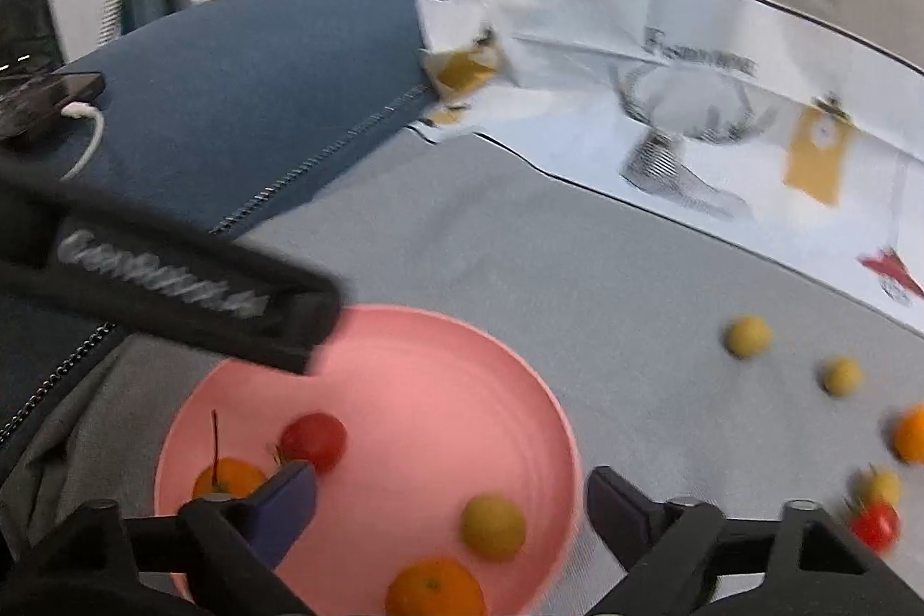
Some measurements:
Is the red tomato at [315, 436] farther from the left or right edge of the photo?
right
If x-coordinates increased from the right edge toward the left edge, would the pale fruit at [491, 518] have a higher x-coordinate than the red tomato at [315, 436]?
no
